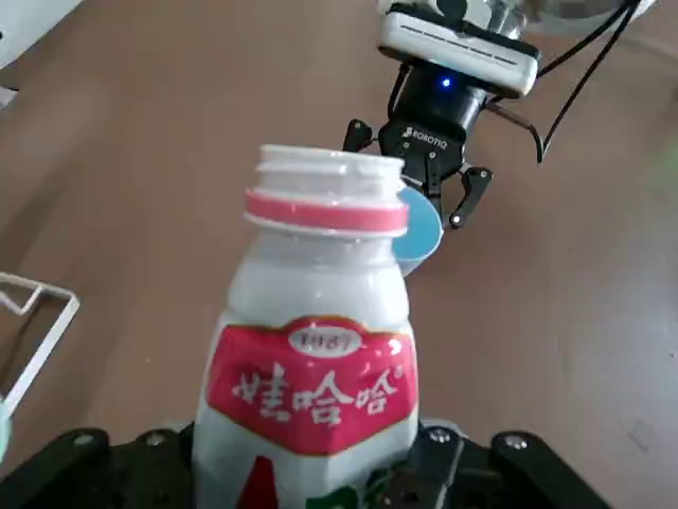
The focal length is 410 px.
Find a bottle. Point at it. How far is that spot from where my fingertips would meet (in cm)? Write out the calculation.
Where the fingertips would meet: pixel (319, 393), depth ~ 15.6 cm
Bottle: pixel (309, 408), depth ~ 8.4 cm
Forward = object depth - fingertip depth = 8.4 - 15.6 = -7.2 cm
Right of the fingertips ~ 0.2 cm
Down from the fingertips ~ -2.0 cm
Total distance = sqrt(forward**2 + right**2 + down**2) = sqrt((-7.2)**2 + 0.2**2 + (-2.0)**2) = 7.5 cm
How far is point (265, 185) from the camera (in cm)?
9.0
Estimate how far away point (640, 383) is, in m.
0.402
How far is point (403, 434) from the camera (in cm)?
9.6
